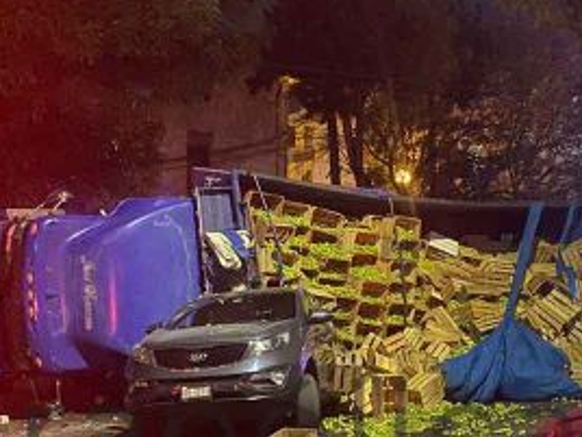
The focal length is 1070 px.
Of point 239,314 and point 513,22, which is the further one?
point 513,22

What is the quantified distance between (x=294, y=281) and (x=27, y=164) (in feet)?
22.0

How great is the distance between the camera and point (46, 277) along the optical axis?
13.3 meters

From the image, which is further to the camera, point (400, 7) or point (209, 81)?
point (400, 7)

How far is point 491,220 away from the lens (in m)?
17.1

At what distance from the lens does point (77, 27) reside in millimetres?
17129

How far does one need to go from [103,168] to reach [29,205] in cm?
158

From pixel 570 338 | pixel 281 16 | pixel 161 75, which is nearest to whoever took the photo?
pixel 570 338

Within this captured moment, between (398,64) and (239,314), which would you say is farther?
(398,64)

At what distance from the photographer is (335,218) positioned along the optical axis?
15.7 metres

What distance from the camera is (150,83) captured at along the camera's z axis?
19989 mm

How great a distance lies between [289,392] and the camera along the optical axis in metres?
10.6

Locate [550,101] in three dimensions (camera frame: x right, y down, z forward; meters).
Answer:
(7.80, -3.53, 31.97)

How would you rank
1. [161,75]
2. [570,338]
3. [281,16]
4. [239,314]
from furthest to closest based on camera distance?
[281,16]
[161,75]
[570,338]
[239,314]

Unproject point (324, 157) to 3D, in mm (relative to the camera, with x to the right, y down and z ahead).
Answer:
(1156, -2076, 36615)

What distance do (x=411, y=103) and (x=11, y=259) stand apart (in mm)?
18154

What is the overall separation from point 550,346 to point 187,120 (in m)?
15.2

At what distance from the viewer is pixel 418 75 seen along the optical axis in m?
28.8

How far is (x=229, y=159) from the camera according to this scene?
27.9m

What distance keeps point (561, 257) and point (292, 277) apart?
4064mm

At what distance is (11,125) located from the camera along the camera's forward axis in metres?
18.8

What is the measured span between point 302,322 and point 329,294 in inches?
138

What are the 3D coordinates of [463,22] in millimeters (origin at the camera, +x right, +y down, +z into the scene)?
(5292, -5988, 32705)
